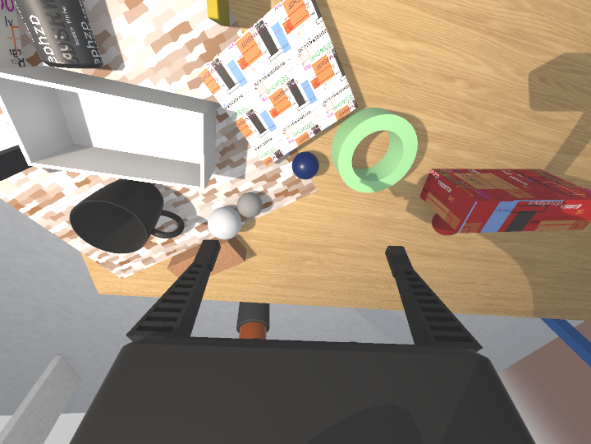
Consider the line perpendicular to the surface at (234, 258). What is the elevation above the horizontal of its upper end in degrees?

89°

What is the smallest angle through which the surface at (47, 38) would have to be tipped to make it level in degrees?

3°

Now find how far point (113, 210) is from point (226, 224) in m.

0.19 m

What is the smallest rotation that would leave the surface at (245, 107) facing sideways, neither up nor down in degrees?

90°

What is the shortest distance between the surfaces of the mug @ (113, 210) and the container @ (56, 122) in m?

0.03 m

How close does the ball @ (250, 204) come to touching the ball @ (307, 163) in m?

0.07 m

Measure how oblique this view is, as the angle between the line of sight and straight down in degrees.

36°

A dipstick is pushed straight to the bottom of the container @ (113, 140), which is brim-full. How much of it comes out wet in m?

0.07 m

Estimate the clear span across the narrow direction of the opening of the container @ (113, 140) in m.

0.09 m

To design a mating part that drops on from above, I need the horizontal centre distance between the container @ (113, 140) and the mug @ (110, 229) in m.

0.13 m

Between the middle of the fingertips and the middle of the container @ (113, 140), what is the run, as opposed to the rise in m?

0.20 m

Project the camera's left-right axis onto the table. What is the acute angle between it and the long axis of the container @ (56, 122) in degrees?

12°

